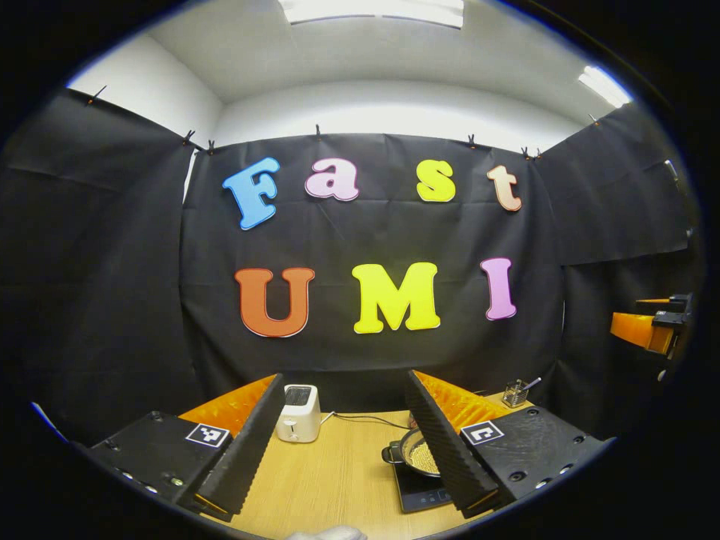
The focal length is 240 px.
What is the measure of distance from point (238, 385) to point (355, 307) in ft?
1.96

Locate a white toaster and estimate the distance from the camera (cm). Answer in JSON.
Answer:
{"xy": [298, 412], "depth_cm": 52.3}

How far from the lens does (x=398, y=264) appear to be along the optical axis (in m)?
0.90

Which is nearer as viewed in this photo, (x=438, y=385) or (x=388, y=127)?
(x=438, y=385)

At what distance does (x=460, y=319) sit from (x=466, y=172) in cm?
76.7

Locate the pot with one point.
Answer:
(422, 454)

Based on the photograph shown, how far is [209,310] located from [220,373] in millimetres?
295

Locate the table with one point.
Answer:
(336, 480)

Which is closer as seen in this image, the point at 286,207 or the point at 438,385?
the point at 438,385

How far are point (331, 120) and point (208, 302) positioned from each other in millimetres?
1190

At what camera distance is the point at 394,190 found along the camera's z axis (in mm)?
927

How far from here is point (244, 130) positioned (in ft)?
3.34

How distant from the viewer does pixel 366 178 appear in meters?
0.92

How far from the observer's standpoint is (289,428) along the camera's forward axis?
48.9 cm

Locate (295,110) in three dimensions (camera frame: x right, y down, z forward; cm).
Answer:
(-36.1, -105.7, 106.6)

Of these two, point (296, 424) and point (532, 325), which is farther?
point (532, 325)

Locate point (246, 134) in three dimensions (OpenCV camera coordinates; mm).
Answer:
(-611, -852, 1011)

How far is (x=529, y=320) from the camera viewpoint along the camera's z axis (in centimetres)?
89.8

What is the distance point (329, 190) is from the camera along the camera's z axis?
0.90 m

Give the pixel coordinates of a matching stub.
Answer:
(392, 454)

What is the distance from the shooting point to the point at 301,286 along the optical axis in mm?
835
